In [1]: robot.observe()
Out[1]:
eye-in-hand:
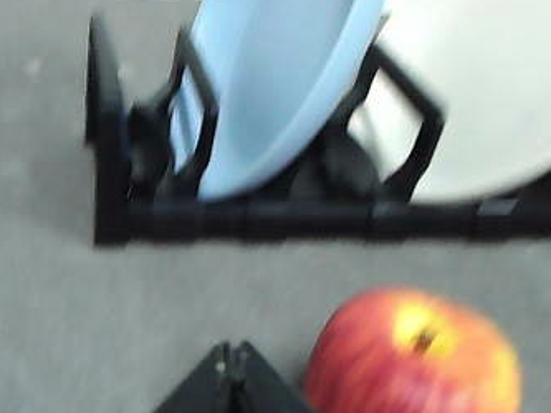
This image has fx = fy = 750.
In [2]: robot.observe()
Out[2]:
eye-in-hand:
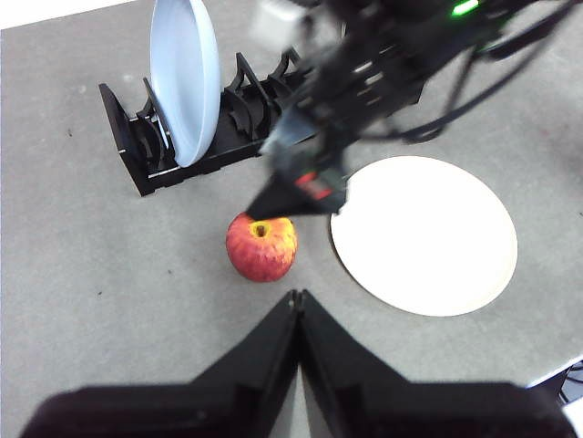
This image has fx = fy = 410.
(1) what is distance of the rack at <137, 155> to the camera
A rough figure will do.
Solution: 19in
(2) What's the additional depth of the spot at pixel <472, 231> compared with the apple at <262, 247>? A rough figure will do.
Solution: 3in
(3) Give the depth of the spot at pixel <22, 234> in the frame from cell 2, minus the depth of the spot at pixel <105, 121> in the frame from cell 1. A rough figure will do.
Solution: 5in
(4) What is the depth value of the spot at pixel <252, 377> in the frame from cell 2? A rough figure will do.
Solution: 3in
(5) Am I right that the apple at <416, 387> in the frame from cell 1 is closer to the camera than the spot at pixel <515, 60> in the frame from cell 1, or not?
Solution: yes
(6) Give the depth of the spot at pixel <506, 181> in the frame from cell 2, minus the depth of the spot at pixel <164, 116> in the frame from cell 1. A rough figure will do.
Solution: 3in
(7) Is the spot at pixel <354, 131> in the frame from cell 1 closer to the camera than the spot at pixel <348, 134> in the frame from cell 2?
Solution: no
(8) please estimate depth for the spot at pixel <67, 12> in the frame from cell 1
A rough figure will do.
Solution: 25in
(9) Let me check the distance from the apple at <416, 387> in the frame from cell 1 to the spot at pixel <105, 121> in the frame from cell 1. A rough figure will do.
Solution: 7in
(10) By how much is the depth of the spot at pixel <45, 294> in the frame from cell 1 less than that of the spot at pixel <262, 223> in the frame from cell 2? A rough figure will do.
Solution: 3in
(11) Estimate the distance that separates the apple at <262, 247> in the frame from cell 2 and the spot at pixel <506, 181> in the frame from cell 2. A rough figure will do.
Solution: 13in
